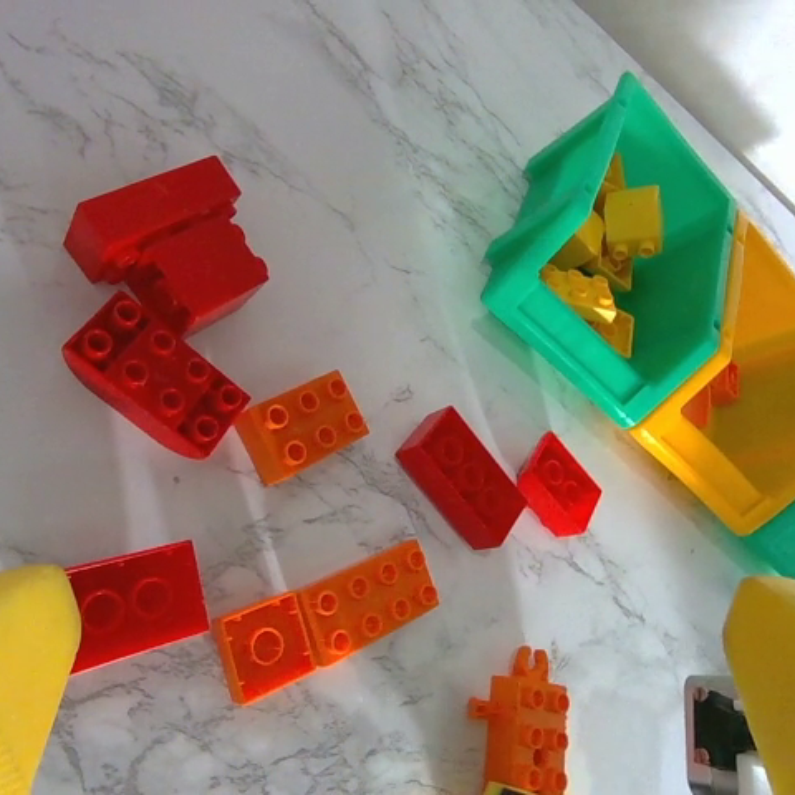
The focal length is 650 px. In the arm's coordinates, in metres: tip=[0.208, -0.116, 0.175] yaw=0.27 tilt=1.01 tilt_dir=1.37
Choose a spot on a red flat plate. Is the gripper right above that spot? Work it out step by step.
Red flat plate: at (136, 602)
Going straight down, the gripper lands at: (127, 606)
Error right in the image ≈ 0.002 m
Error up in the image ≈ 0.001 m
Image right, in the arm's axes = (cos(yaw), sin(yaw)) = (cos(0.27), sin(0.27)) = (0.964, 0.267)
Image up, in the arm's axes = (-sin(yaw), cos(yaw)) = (-0.267, 0.964)
Move = error right · image right + error up · image up = 0.002 · (0.964, 0.267) + 0.001 · (-0.267, 0.964) = (0.002, 0.001) m
New position = tip + move = (0.208, -0.116) + (0.002, 0.001) = (0.210, -0.115) m
Distance to move = √(0.002² + 0.001²) = 0.002 m
Lined up (within 0.02 m)? 0.002 < 0.02, so yes
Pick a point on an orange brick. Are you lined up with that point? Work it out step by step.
Orange brick: at (302, 424)
Going straight down, the gripper lands at: (127, 606)
Error right in the image ≈ 0.060 m
Error up in the image ≈ 0.073 m
Image right, in the arm's axes = (cos(yaw), sin(yaw)) = (cos(0.27), sin(0.27)) = (0.964, 0.267)
Image up, in the arm's axes = (-sin(yaw), cos(yaw)) = (-0.267, 0.964)
Move = error right · image right + error up · image up = 0.060 · (0.964, 0.267) + 0.073 · (-0.267, 0.964) = (0.038, 0.086) m
New position = tip + move = (0.208, -0.116) + (0.038, 0.086) = (0.246, -0.030) m
Distance to move = √(0.038² + 0.086²) = 0.094 m
Lined up (within 0.02 m)? 0.094 ≥ 0.02, so no
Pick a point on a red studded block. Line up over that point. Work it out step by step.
Red studded block: at (159, 373)
Going straight down, the gripper lands at: (127, 606)
Error right in the image ≈ 0.001 m
Error up in the image ≈ 0.082 m
Image right, in the arm's axes = (cos(yaw), sin(yaw)) = (cos(0.27), sin(0.27)) = (0.964, 0.267)
Image up, in the arm's axes = (-sin(yaw), cos(yaw)) = (-0.267, 0.964)
Move = error right · image right + error up · image up = 0.001 · (0.964, 0.267) + 0.082 · (-0.267, 0.964) = (-0.021, 0.079) m
New position = tip + move = (0.208, -0.116) + (-0.021, 0.079) = (0.187, -0.037) m
Distance to move = √((-0.021)² + 0.079²) = 0.082 m
Lined up before moving (within 0.02 m)? 0.082 ≥ 0.02, so no
